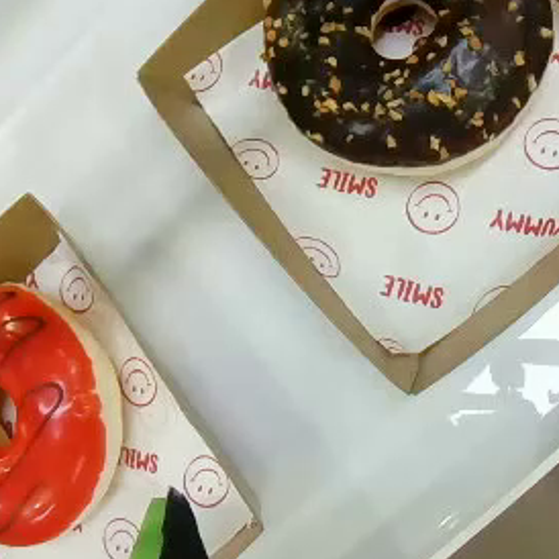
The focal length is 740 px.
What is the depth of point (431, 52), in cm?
22.0
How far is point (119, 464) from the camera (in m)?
0.25
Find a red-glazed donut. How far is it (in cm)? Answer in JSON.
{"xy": [23, 490], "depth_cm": 23.5}
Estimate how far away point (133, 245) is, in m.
0.26
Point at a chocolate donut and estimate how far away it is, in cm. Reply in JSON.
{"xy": [427, 109], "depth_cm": 21.5}
